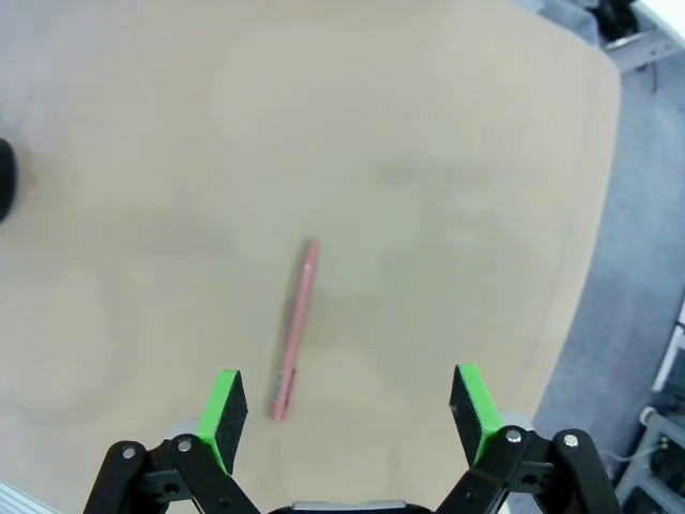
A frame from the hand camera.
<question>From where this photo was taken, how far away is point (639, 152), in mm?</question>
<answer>1175 mm</answer>
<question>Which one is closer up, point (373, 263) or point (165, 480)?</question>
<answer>point (165, 480)</answer>
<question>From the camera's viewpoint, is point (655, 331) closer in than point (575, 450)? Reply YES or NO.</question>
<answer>NO</answer>
